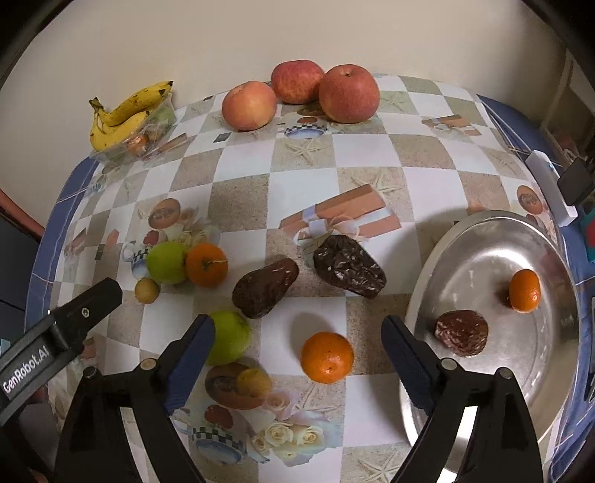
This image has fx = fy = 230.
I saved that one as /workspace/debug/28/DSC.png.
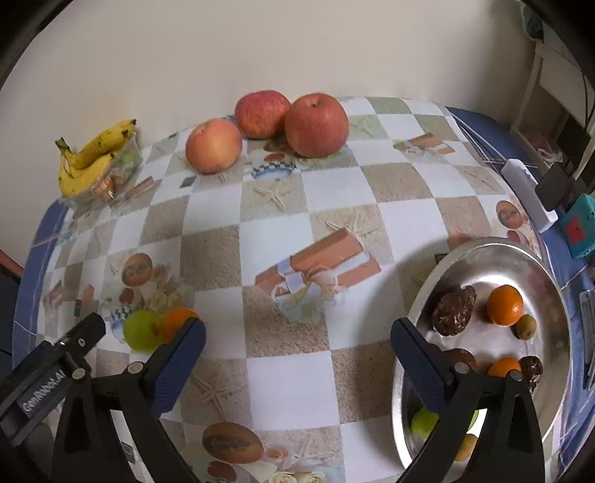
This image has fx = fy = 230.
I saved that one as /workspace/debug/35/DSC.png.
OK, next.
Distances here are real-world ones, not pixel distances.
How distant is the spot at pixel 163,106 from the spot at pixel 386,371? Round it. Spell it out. Forty-eight centimetres
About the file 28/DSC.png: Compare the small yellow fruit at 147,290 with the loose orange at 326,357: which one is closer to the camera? The loose orange
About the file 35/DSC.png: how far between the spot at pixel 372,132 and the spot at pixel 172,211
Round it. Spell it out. Twenty-eight centimetres
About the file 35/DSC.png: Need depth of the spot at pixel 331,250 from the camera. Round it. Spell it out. Nineteen centimetres
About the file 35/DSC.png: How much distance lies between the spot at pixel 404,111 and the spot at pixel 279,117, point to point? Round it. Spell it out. Twenty centimetres
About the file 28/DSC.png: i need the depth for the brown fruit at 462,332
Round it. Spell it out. Twelve centimetres
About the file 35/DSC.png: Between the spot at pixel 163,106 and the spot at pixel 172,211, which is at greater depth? The spot at pixel 163,106
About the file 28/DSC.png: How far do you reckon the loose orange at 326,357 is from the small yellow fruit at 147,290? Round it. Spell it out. Seventeen centimetres
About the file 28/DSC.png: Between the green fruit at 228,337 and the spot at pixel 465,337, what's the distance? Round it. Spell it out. Sixteen centimetres
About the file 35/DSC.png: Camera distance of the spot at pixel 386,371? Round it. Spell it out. Fifteen centimetres
